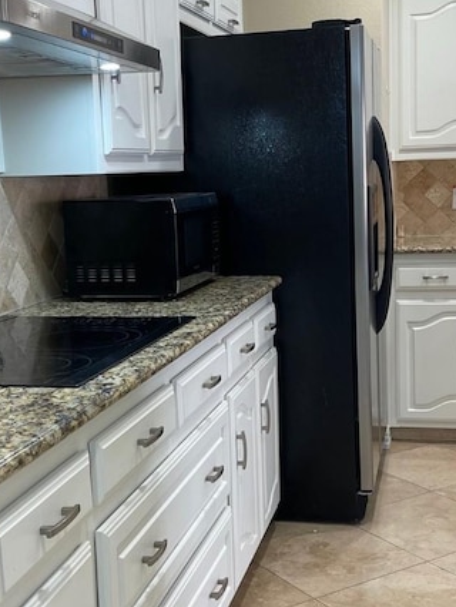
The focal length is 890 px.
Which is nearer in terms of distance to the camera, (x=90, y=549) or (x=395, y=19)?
(x=90, y=549)

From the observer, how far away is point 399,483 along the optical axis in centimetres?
364

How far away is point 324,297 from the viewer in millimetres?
3096

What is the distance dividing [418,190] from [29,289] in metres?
2.48

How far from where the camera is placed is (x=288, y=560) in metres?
2.96

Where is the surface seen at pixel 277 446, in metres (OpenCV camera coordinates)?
(0.17, 0.51, 3.13)

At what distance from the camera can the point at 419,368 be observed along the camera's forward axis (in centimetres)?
407

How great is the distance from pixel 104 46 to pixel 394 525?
2056 millimetres

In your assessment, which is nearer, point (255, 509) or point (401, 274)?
point (255, 509)

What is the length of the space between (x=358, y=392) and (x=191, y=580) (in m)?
1.22

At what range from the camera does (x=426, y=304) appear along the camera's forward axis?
157 inches

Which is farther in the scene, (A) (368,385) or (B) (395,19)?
(B) (395,19)

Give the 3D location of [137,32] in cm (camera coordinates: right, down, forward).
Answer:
(-26, -78, 256)

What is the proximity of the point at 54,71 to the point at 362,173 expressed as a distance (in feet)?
3.86

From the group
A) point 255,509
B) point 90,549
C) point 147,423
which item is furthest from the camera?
point 255,509

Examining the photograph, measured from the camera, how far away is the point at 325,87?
9.82 ft

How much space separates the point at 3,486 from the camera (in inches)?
47.3

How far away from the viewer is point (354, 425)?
10.3ft

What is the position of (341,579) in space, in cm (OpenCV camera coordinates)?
(36, 88, 281)

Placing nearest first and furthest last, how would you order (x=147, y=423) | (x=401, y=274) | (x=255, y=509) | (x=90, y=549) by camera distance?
(x=90, y=549) → (x=147, y=423) → (x=255, y=509) → (x=401, y=274)

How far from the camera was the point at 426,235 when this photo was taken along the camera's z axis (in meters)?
4.44

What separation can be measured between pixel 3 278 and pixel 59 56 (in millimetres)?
665

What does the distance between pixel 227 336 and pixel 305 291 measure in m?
0.73
